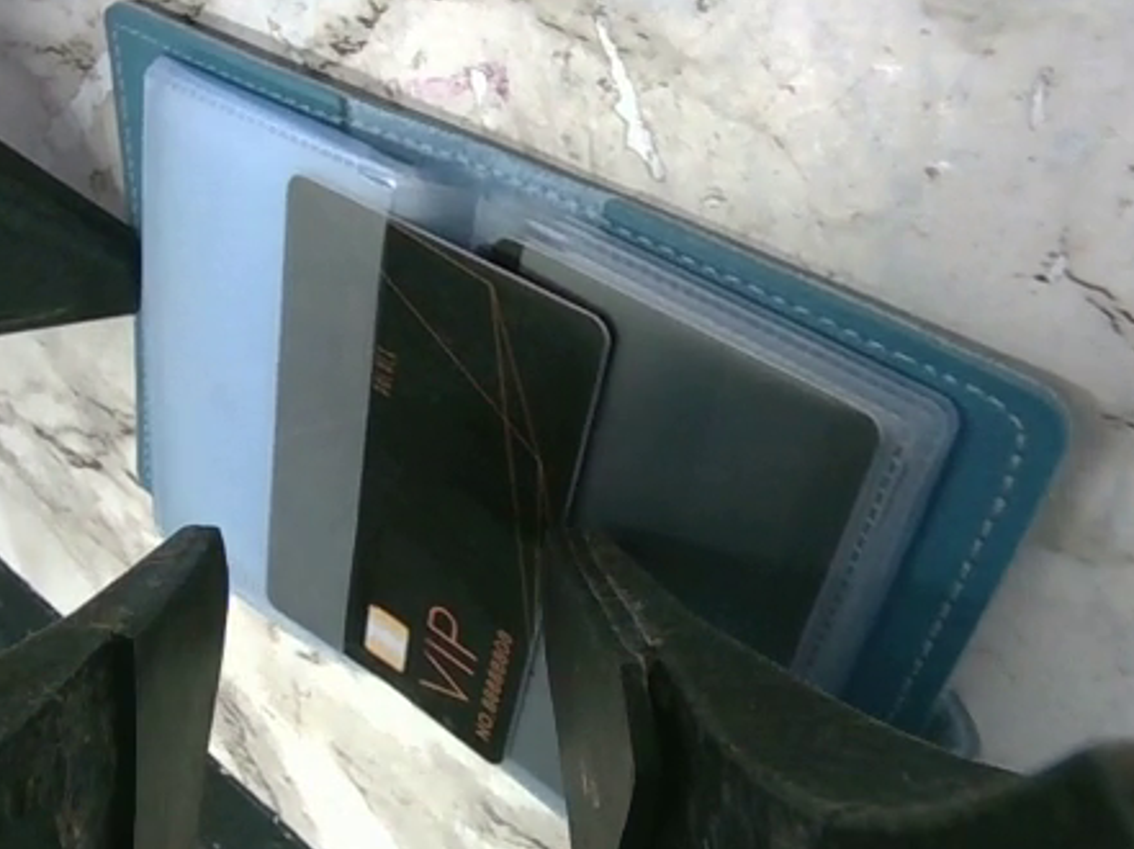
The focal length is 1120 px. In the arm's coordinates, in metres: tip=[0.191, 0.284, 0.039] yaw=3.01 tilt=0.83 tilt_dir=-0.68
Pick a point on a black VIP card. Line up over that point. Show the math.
Black VIP card: pixel (461, 479)
Going straight down, the gripper lands at: (472, 499)
Error right in the picture ≈ -0.002 m
Error up in the picture ≈ 0.002 m
Picture right, in the arm's axes = (cos(yaw), sin(yaw)) = (cos(3.01), sin(3.01)) = (-0.991, 0.131)
Picture up, in the arm's axes = (-sin(yaw), cos(yaw)) = (-0.131, -0.991)
Move = error right · picture right + error up · picture up = -0.002 · (-0.991, 0.131) + 0.002 · (-0.131, -0.991) = (0.002, -0.002) m
Goal = tip + move = (0.191, 0.284) + (0.002, -0.002) = (0.193, 0.282) m
Distance to move = √(0.002² + (-0.002)²) = 0.003 m
Lined up to begin with (within 0.02 m)? 0.003 < 0.02, so yes
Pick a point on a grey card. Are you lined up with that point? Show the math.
Grey card: pixel (322, 392)
Going straight down, the gripper lands at: (472, 499)
Error right in the picture ≈ -0.030 m
Error up in the picture ≈ 0.007 m
Picture right, in the arm's axes = (cos(yaw), sin(yaw)) = (cos(3.01), sin(3.01)) = (-0.991, 0.131)
Picture up, in the arm's axes = (-sin(yaw), cos(yaw)) = (-0.131, -0.991)
Move = error right · picture right + error up · picture up = -0.030 · (-0.991, 0.131) + 0.007 · (-0.131, -0.991) = (0.029, -0.011) m
Goal = tip + move = (0.191, 0.284) + (0.029, -0.011) = (0.220, 0.273) m
Distance to move = √(0.029² + (-0.011)²) = 0.031 m
Lined up (within 0.02 m)? 0.031 ≥ 0.02, so no
